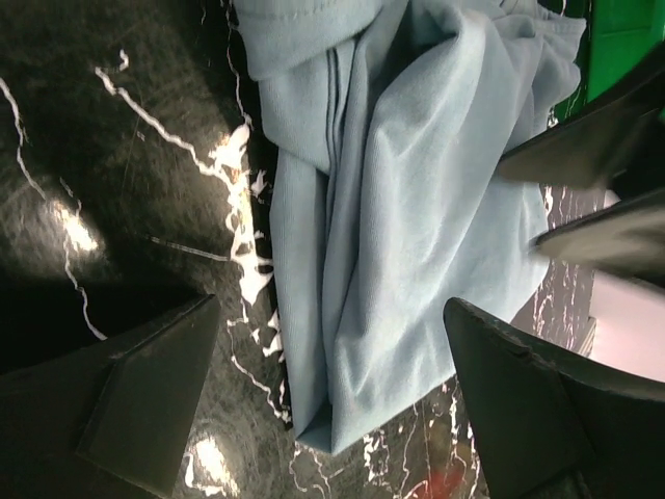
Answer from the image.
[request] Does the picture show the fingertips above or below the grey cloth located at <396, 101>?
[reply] Below
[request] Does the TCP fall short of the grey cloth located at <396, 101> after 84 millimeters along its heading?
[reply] No
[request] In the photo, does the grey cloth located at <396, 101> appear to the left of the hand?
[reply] No
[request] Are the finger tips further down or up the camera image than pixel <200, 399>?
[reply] Up
